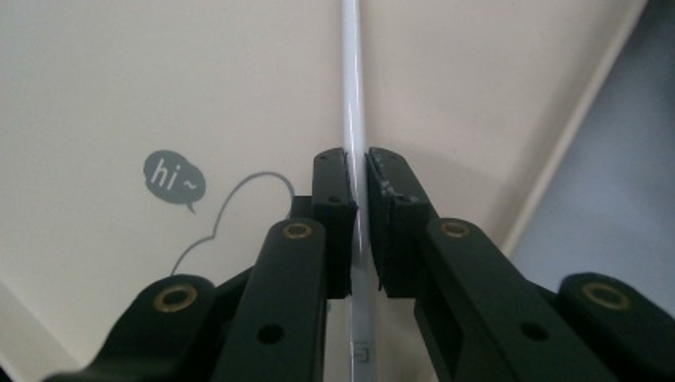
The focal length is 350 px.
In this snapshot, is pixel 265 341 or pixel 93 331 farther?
pixel 93 331

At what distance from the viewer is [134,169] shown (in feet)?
0.448

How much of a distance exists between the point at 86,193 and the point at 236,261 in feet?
0.256

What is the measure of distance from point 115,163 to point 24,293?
0.065 meters

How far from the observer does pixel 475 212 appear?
96 mm

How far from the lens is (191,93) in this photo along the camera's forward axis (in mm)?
137

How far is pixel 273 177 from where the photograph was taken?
0.385 ft

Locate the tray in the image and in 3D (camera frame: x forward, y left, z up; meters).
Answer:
(161, 81), at (0.143, 0.073, 0.045)

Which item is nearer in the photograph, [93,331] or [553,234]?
[553,234]

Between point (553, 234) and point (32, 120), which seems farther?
point (32, 120)

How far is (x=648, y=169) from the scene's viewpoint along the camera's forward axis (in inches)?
3.53

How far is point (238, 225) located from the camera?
0.118m

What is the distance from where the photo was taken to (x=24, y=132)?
161 mm

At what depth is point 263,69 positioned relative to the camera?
0.129m

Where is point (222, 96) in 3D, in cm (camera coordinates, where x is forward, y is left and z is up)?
(13.2, 4.4, 3.6)

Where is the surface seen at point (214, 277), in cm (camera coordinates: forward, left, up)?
(11.6, 4.1, -2.9)

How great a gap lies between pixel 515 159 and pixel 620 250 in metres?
0.034

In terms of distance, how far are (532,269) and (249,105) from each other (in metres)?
0.106

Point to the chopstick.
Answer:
(351, 81)
